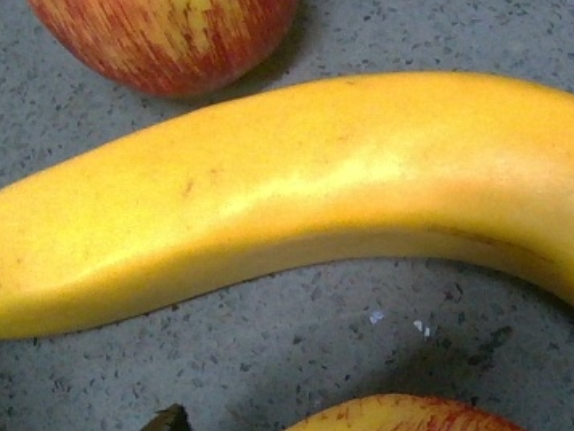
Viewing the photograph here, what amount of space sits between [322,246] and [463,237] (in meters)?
0.031

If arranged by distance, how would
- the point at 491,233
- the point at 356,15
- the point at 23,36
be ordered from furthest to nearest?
the point at 23,36, the point at 356,15, the point at 491,233

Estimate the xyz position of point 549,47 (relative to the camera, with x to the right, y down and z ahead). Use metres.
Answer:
(0.070, -0.045, 0.169)

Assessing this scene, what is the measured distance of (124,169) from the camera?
0.458 ft

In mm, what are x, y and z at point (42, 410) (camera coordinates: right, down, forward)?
(-59, 47, 159)

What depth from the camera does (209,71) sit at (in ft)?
0.531

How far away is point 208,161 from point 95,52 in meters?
0.045

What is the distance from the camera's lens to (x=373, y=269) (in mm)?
153

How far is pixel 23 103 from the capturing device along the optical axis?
0.205 m

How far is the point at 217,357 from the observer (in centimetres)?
15.3

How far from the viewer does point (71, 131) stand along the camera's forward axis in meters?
0.195

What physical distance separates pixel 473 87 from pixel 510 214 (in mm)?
27

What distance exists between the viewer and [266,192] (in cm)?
13.0

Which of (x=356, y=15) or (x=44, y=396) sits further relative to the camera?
(x=356, y=15)

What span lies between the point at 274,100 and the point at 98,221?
0.044 meters

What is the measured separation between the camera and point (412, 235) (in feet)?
0.423

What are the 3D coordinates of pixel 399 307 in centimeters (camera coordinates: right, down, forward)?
(2.6, 2.2, 14.7)

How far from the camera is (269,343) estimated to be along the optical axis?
0.496 ft

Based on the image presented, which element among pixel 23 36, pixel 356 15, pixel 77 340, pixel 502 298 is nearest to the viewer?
pixel 502 298

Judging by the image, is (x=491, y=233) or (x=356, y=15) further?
(x=356, y=15)

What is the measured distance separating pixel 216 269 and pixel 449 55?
8.8 centimetres

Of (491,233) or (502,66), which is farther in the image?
(502,66)

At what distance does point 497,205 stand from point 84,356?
0.106m
